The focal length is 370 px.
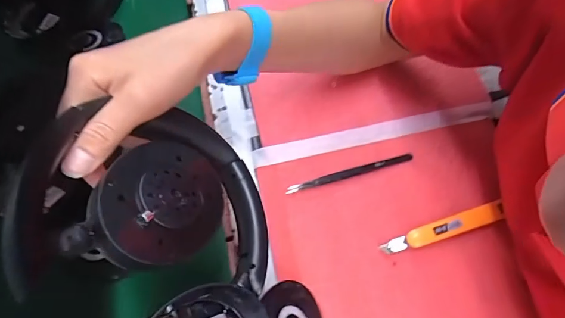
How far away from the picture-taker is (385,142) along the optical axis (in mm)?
400

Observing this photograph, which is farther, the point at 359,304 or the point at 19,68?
the point at 19,68

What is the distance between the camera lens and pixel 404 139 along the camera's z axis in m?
0.400

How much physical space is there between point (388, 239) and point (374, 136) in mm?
111

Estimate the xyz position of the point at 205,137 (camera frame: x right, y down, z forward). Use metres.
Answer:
(-0.056, -0.016, 0.275)

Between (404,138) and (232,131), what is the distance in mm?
186

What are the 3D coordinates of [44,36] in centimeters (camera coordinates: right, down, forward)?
(-27.9, -14.4, 43.7)

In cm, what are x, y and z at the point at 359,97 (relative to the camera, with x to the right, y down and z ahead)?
(8.6, -6.9, 42.0)

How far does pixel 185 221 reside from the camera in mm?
224

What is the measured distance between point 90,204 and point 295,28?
0.204 meters

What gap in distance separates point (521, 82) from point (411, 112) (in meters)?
0.138

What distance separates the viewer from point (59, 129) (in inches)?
8.25

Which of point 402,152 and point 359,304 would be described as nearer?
point 359,304

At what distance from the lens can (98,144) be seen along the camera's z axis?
8.51 inches

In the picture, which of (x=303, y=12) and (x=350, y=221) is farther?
(x=350, y=221)

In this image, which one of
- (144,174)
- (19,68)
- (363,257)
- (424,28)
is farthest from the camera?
(19,68)

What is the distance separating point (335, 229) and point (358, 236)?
0.023 m

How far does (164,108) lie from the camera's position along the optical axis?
9.29 inches

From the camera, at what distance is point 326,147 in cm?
39.6

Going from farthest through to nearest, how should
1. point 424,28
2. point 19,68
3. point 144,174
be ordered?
point 19,68, point 424,28, point 144,174

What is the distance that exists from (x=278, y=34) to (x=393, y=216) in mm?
202

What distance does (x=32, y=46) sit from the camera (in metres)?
0.438

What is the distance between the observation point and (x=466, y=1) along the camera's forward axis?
0.907ft
